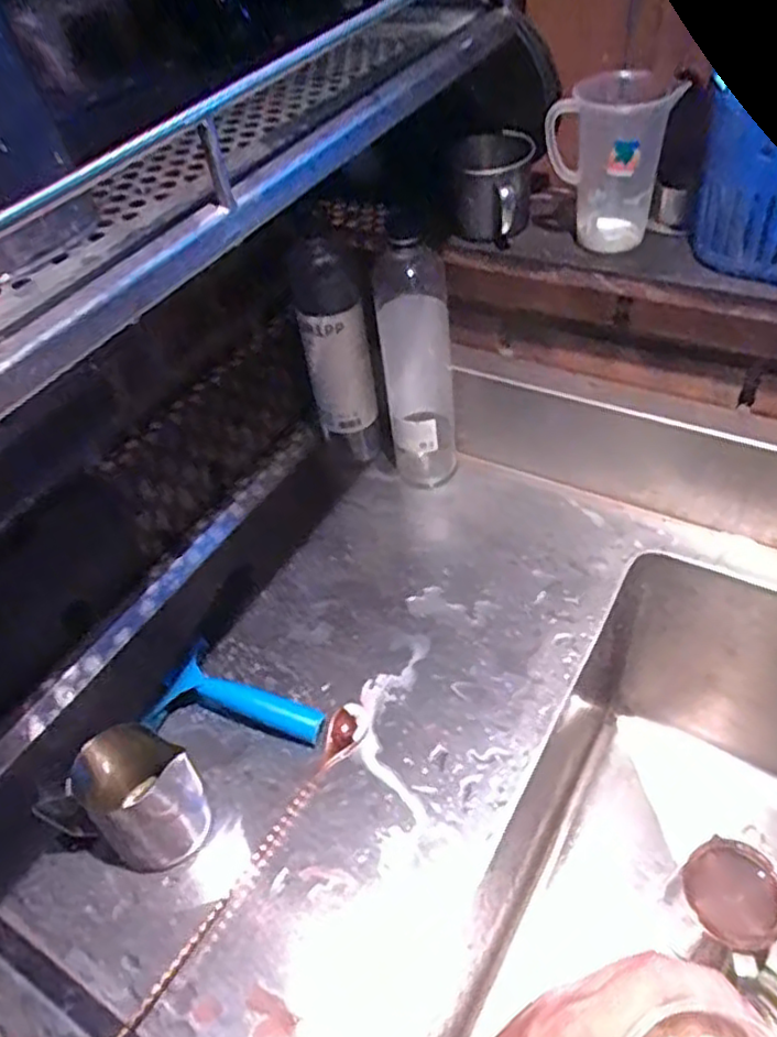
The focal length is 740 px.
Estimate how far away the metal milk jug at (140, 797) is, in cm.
51.8
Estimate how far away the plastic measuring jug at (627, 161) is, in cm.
59.2
